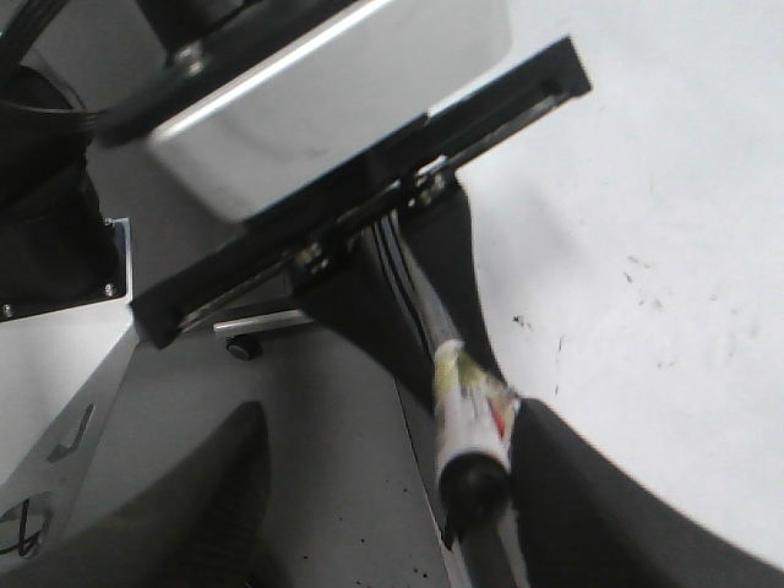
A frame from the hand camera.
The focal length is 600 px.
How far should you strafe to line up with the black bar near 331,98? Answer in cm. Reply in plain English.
In the left-right direction, the black bar near 331,98 is displaced from the claw by 1.2 centimetres to the left.
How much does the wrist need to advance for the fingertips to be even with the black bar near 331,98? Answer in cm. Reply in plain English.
Along the tool axis, the black bar near 331,98 sits beyond the tool tip by 1.2 centimetres.
